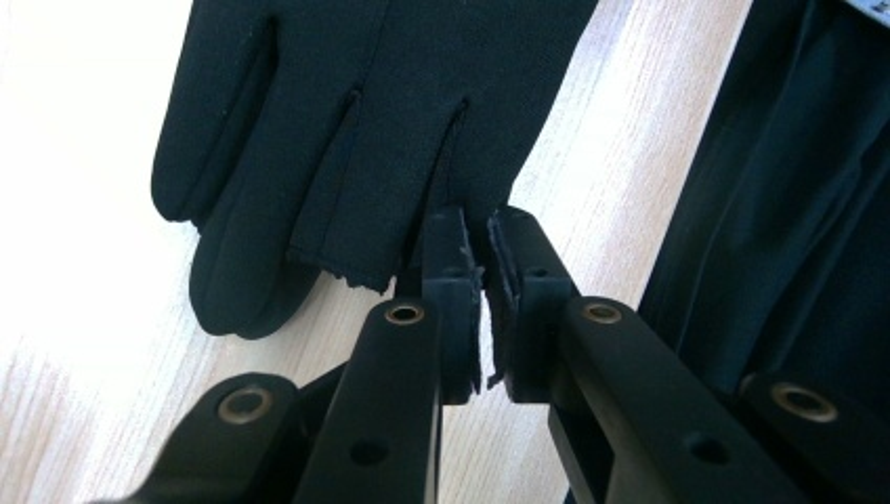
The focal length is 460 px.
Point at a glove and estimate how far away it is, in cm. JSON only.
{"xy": [359, 110], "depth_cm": 13.5}
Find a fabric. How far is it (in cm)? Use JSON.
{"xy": [767, 297], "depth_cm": 20.6}
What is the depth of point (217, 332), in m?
0.14
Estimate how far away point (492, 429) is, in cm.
16.6
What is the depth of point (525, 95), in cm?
14.0
